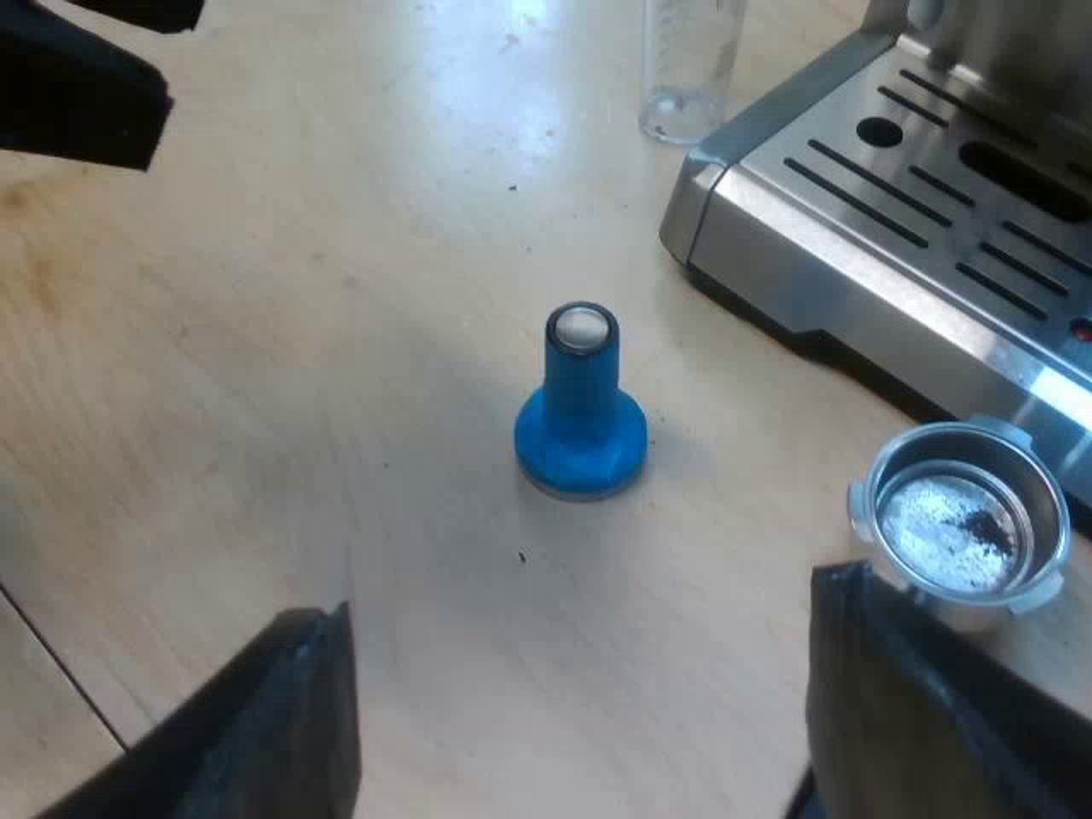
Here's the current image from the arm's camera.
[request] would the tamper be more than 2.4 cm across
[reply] Yes.
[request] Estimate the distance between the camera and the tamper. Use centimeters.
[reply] 36.7
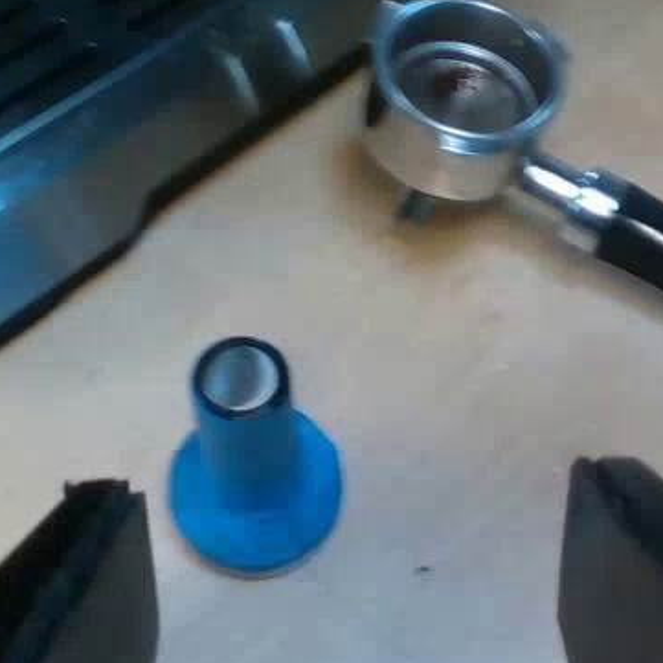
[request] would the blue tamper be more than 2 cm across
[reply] Yes.
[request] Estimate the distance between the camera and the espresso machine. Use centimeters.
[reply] 34.8
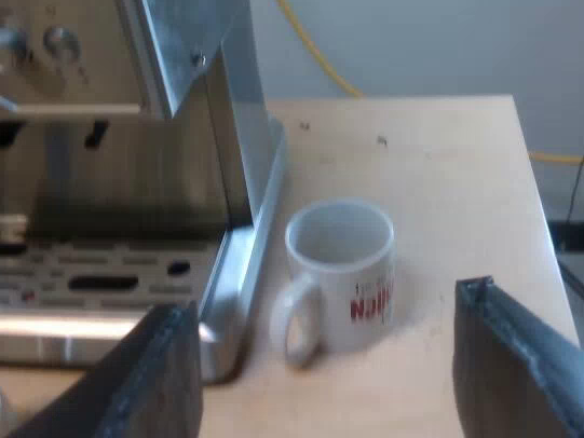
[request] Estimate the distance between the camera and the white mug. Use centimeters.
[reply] 46.3
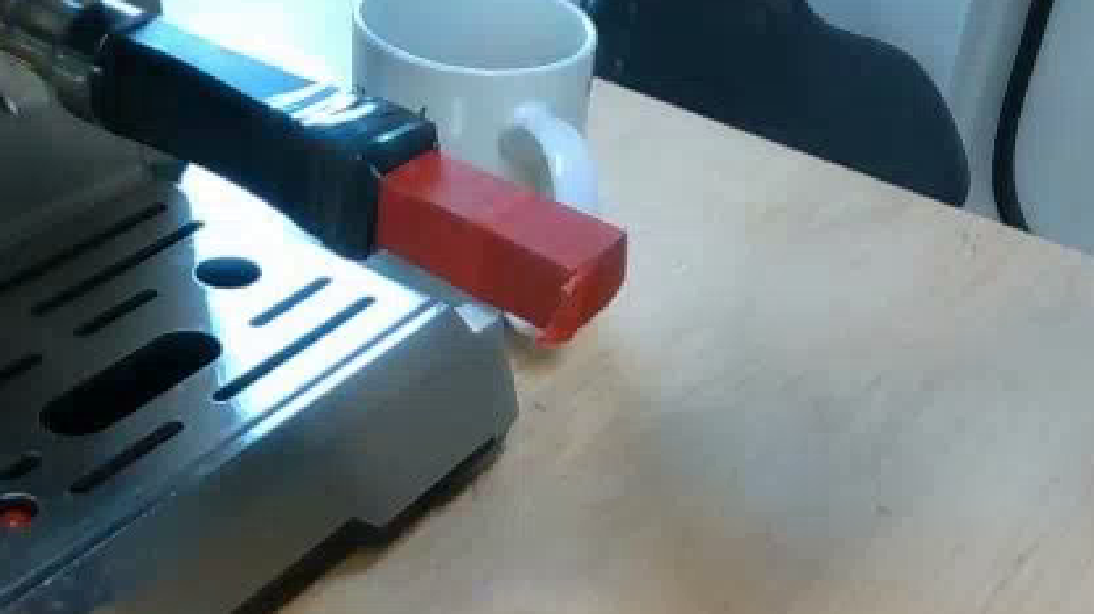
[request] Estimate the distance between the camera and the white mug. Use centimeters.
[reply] 49.8
